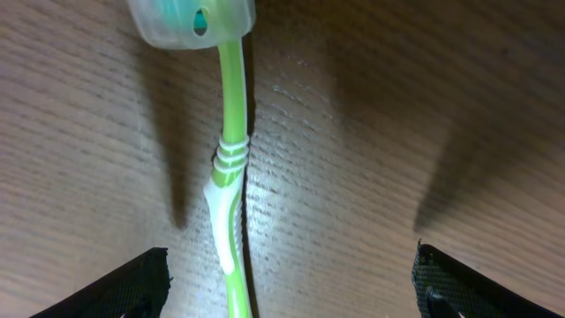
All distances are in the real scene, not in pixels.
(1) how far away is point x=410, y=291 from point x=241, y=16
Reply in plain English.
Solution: The actual distance between point x=241, y=16 and point x=410, y=291 is close to 4.9 in.
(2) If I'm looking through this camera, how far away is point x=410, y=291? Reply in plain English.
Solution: The distance from the camera to point x=410, y=291 is 4.8 in.
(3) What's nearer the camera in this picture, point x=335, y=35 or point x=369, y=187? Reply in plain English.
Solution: The nearer to the camera, of point x=335, y=35 and point x=369, y=187, is point x=335, y=35.
